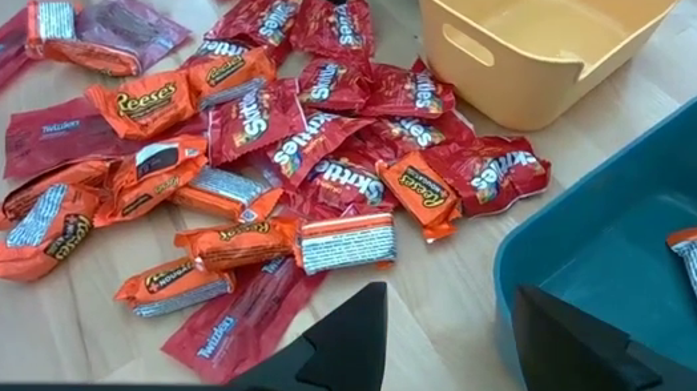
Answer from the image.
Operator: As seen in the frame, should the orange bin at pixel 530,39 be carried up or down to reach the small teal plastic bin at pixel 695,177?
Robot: Down.
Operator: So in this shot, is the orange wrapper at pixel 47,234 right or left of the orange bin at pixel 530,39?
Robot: Left.
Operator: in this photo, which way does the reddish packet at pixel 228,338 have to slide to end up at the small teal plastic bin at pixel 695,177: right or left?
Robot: Right.
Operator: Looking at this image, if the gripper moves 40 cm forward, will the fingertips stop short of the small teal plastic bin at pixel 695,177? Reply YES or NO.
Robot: NO.
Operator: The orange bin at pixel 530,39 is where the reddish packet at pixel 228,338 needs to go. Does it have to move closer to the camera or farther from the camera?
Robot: Farther.
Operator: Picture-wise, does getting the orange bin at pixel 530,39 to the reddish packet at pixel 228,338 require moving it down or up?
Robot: Down.
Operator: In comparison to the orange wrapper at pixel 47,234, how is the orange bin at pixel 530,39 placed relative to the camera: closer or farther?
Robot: Farther.
